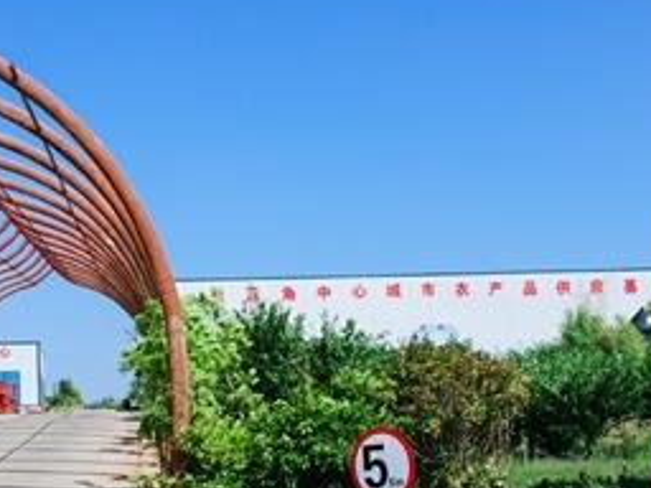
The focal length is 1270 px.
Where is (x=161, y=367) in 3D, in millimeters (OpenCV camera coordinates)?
(-1603, 1204, 12404)

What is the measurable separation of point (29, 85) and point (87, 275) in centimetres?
2419

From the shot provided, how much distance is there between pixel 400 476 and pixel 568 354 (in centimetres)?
1505

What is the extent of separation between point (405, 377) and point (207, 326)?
4058 mm

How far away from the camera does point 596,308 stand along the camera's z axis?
43397 millimetres

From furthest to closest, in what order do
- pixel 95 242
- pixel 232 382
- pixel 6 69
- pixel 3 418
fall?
pixel 3 418, pixel 95 242, pixel 232 382, pixel 6 69

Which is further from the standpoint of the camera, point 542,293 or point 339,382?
point 542,293

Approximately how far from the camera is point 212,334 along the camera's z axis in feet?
46.8

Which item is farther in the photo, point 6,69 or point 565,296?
point 565,296

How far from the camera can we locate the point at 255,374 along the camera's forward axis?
1499cm

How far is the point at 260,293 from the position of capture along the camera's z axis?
1681 inches

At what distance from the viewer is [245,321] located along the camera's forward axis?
54.0ft

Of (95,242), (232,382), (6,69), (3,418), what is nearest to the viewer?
(6,69)

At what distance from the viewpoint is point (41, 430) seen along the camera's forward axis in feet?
105

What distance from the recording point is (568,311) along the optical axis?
42977 mm

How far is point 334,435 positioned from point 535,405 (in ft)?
32.1

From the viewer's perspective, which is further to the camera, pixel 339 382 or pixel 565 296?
pixel 565 296

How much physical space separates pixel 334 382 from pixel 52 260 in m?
23.6

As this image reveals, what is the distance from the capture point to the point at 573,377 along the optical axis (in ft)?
65.8

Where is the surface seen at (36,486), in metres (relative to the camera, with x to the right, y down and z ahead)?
(-4.15, 3.49, 18.19)

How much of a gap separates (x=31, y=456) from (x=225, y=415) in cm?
1241

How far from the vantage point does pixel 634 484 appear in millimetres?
13496

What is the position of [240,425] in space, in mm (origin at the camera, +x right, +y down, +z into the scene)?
(-727, 1540, 10847)
